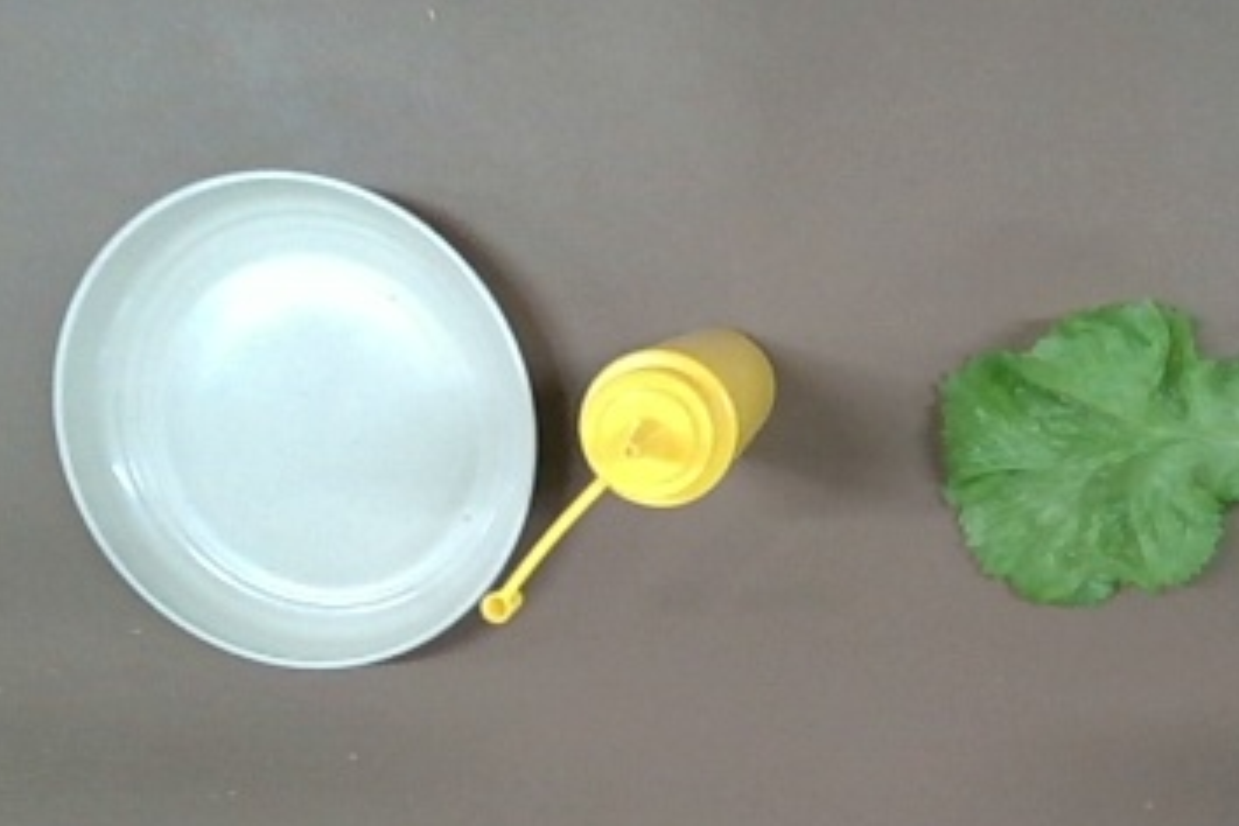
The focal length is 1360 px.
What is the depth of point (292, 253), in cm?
53.9
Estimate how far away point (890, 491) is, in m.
0.547
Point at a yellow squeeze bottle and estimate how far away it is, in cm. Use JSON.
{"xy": [666, 414], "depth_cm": 39.5}
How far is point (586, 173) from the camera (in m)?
0.530
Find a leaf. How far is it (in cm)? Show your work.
Position in the image: (1104, 442)
Edge pixels: (1090, 312), (1201, 569)
Size in the image = sqrt((1201 - 1090)^2 + (569 - 312)^2) = 280 px
Actual size: about 10.6 cm
Depth = focal length * actual size / size in the image = 1360 * 10.6 / 280 = 51.5 cm
